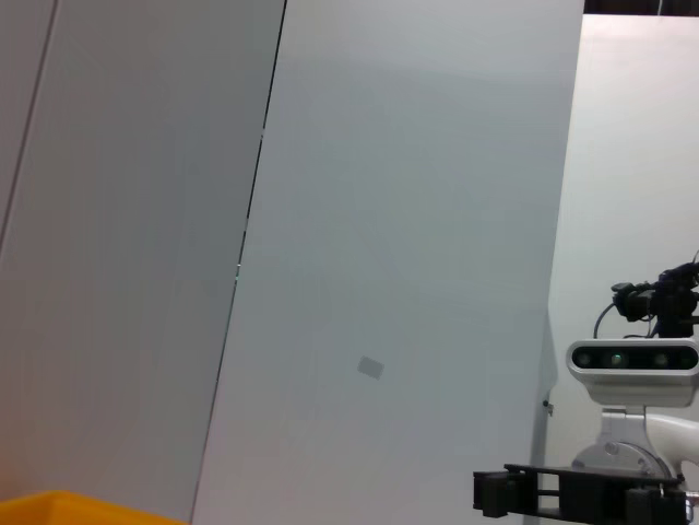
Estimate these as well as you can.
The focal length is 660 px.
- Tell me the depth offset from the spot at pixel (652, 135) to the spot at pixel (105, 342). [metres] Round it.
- Roughly -2.14 m
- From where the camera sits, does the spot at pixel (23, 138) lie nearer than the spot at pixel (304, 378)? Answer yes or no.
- Yes
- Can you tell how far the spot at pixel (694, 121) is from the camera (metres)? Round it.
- Roughly 2.74 m
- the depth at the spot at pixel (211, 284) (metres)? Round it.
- Roughly 0.81 m
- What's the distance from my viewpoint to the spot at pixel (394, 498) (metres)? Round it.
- Roughly 0.79 m
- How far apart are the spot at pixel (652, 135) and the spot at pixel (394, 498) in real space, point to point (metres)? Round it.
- Roughly 2.46 m
